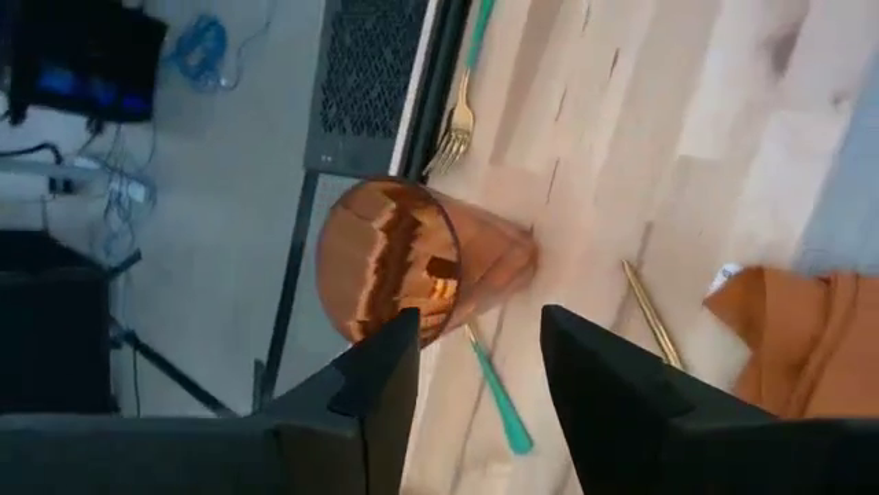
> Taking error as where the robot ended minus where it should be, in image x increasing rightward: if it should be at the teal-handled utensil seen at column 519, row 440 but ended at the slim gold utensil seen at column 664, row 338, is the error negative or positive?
positive
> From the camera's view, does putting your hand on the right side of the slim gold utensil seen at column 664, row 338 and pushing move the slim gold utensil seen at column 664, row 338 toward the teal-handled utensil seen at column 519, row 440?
yes
